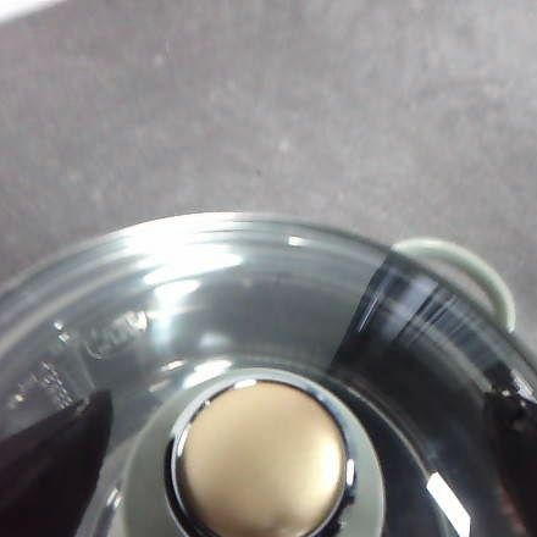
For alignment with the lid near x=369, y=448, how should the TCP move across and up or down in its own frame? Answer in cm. 2.0 centimeters to the right, 2.6 centimeters down
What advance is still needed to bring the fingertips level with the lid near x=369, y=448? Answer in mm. about 19 millimeters
